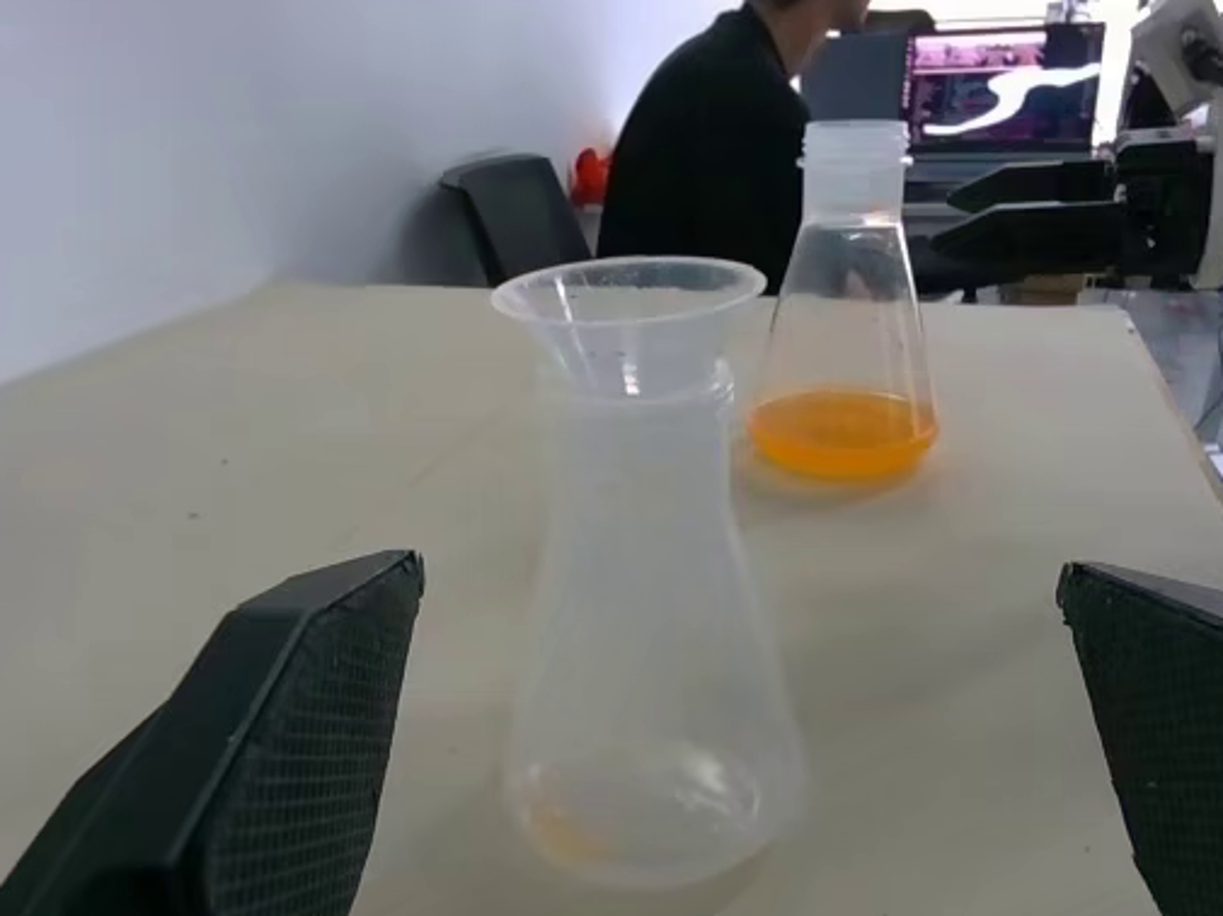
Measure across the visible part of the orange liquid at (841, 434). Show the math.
True span ≈ 4.5 cm
Edges: (838, 481), (845, 391)
Span in the image = √((845 − 838)² + (481 − 391)²) = 90 px
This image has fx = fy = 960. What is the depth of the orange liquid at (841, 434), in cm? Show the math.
Distance from the camera = focal length × true span / span in the image = 960 × 4.5 / 90 = 48.0 cm
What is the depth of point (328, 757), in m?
0.074
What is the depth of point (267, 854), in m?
0.064
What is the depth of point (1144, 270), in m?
0.349
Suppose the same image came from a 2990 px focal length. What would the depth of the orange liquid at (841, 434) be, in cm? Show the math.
Distance from the camera = focal length × true span / span in the image = 2990 × 4.5 / 90 = 149.5 cm
